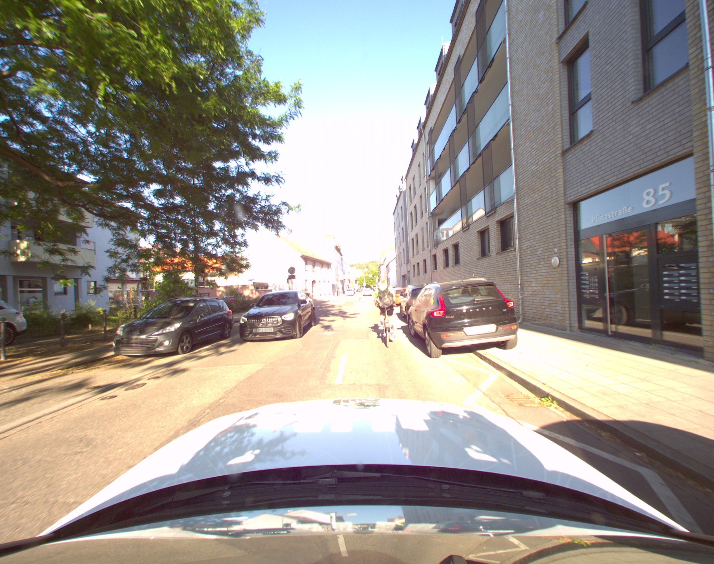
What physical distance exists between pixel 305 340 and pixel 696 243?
8459 mm

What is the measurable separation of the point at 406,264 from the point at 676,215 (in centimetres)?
3282

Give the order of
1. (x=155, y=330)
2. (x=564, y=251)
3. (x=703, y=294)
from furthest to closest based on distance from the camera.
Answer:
(x=564, y=251), (x=155, y=330), (x=703, y=294)

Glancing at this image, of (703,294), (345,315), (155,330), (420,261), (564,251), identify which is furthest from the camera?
(420,261)

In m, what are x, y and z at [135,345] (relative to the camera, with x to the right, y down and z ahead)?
(-5.59, 1.59, 7.16)

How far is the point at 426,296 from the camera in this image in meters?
7.06

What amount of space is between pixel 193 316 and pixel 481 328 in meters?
7.83

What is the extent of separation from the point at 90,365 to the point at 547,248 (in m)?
12.2

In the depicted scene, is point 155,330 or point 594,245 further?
point 594,245

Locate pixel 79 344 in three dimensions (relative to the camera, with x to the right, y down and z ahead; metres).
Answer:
(-8.85, 1.96, 9.00)

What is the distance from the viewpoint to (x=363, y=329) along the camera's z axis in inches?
423

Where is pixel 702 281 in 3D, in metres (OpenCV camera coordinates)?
(5.37, 0.00, 4.57)

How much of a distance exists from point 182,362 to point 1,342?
5.62m

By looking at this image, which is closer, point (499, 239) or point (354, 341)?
point (354, 341)

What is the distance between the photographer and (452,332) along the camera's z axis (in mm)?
5796

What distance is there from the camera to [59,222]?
461 inches

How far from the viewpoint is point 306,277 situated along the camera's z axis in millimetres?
44950

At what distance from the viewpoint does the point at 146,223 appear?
10.4 meters

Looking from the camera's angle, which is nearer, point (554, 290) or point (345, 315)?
point (554, 290)

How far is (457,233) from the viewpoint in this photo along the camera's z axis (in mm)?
16372

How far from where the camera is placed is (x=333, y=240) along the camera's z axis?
2374 inches

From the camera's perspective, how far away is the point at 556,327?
318 inches

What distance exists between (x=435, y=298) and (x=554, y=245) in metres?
4.32
